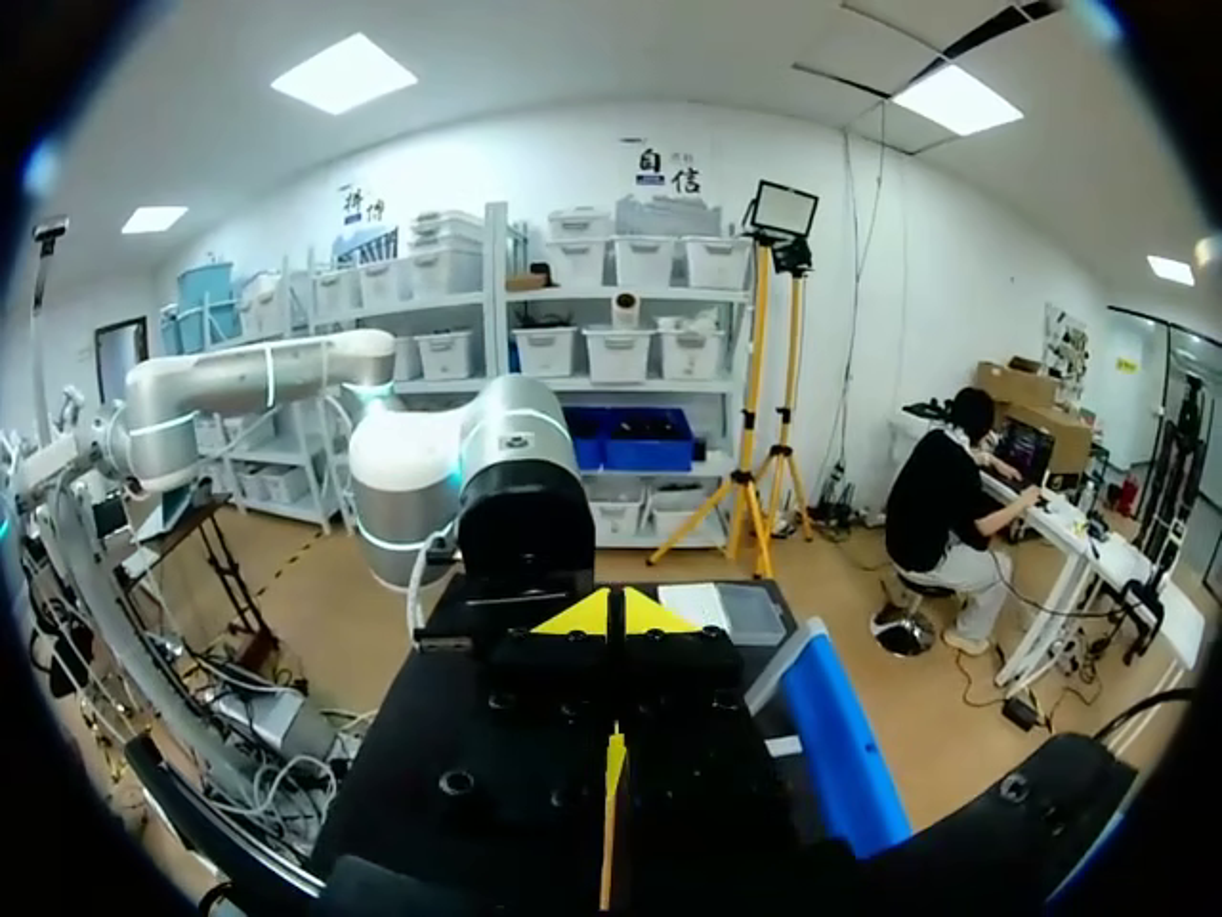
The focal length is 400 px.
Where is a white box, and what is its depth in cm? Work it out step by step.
Location: (545, 348)
Edges: (518, 352), (573, 352)
Apparent size = 573 - 518 = 55 px
Actual size ≈ 25.8 cm
Depth = focal length · actual size / apparent size = 400 · 25.8 / 55 = 187.6 cm
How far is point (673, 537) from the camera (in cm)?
200.1
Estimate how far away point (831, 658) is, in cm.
27.8
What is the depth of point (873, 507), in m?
2.51
